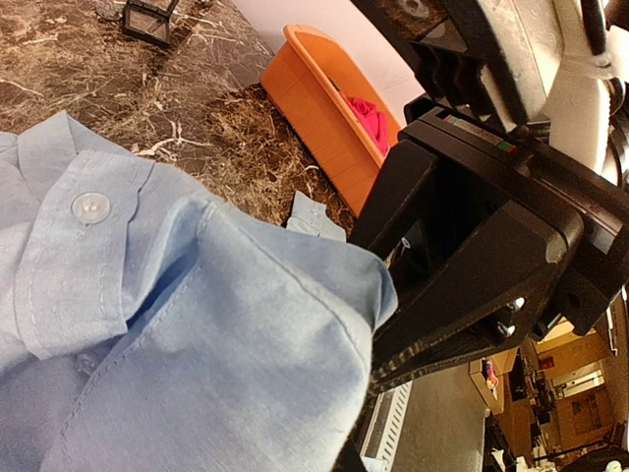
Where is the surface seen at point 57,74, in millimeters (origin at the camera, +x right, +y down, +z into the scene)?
(-234, -153, 231)

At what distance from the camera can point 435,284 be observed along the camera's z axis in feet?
0.27

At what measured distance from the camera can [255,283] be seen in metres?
0.08

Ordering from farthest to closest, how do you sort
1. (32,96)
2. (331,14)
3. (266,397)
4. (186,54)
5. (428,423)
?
(331,14)
(428,423)
(186,54)
(32,96)
(266,397)

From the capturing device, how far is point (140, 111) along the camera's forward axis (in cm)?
29.9

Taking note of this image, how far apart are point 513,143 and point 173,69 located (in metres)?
0.40

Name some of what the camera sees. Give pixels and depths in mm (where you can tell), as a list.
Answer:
- tabletop [98, 78]: 269 mm
- shirt [197, 344]: 71 mm
- round white button [91, 208]

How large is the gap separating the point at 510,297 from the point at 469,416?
0.71m

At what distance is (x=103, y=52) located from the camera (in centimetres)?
28.5

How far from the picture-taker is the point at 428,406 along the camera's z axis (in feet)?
1.57

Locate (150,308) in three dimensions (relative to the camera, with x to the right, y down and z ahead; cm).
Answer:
(-3.8, 1.7, 7.5)

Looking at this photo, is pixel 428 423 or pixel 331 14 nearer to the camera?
pixel 428 423

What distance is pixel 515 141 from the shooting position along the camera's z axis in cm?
8.5

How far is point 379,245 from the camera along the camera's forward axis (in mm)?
100

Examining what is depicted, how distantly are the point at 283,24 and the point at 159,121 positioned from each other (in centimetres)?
52.2

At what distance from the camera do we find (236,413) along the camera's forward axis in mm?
60

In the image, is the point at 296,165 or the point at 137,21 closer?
the point at 137,21
